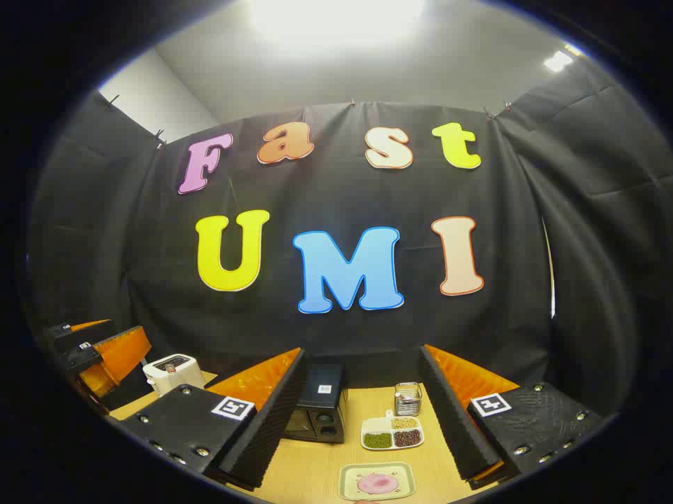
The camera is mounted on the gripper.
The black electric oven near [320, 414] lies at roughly thirty-seven centimetres from the camera.
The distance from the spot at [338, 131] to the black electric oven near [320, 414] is one hundred ten centimetres.
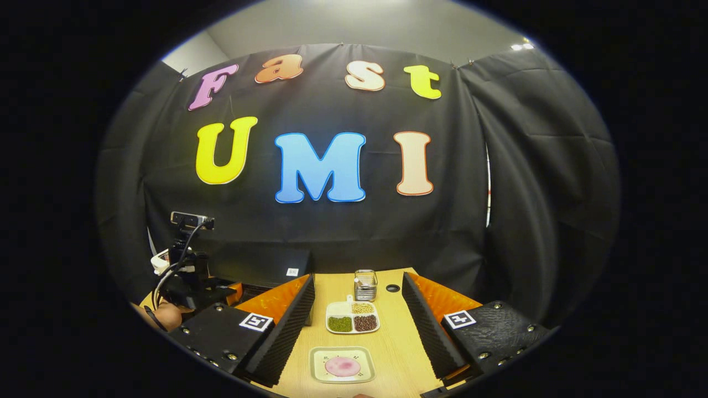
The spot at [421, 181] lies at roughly seventy-two centimetres from the camera.
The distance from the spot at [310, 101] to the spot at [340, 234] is sixty-five centimetres.
